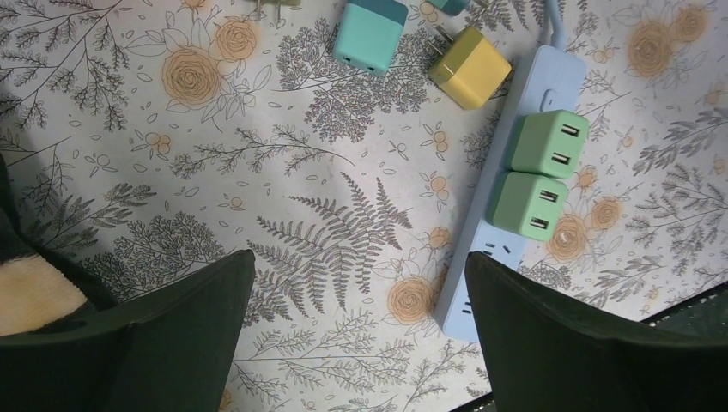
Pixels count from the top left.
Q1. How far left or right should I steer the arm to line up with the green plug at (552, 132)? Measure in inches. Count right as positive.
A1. 4.6

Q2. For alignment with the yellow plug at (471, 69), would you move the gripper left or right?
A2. right

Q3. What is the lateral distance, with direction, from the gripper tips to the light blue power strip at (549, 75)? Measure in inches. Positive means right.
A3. 5.4

